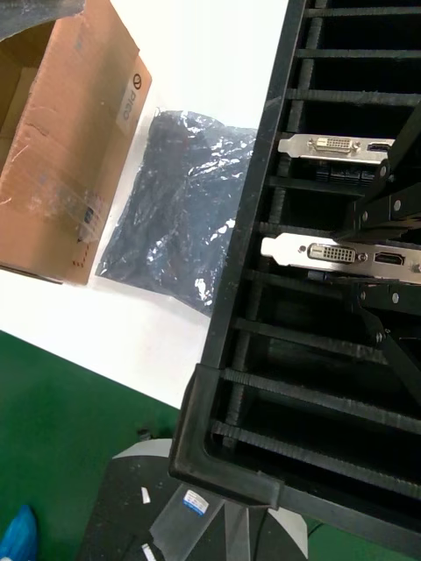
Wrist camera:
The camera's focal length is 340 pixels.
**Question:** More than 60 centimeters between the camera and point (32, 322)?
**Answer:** no

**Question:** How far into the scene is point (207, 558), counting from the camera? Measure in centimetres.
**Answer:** approximately 73.2 centimeters

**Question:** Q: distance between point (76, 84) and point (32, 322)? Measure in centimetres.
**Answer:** approximately 29.7 centimeters

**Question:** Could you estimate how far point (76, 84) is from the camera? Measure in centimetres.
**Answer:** approximately 35.2 centimeters

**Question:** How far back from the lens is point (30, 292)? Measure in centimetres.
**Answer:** approximately 46.7 centimeters

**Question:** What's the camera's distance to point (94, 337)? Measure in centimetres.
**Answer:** approximately 43.2 centimeters

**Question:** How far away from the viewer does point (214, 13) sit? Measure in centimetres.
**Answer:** approximately 47.5 centimeters

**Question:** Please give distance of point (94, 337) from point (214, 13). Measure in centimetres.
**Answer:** approximately 47.3 centimeters

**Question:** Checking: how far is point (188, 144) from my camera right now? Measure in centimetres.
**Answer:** approximately 43.5 centimeters

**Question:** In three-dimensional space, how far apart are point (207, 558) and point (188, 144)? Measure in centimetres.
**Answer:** approximately 83.0 centimeters

